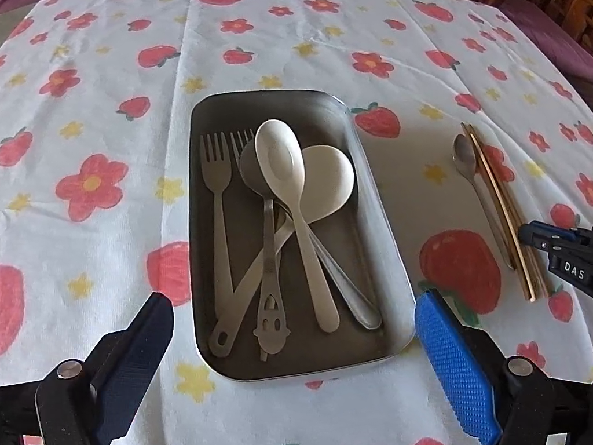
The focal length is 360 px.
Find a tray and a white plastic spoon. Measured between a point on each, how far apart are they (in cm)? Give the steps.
Tray: pixel (355, 234), depth ≈ 27.1 cm
White plastic spoon: pixel (274, 142), depth ≈ 26.4 cm
Offset in the image plane ≈ 9.2 cm
Depth offset = 27.1 - 26.4 = 0.7 cm
Straight-line distance = √(offset in the image plane² + depth offset²) = √(9.2² + 0.7²) = 9.2 cm
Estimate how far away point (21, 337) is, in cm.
18.9
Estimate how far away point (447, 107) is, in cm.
38.4
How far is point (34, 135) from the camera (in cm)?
29.5
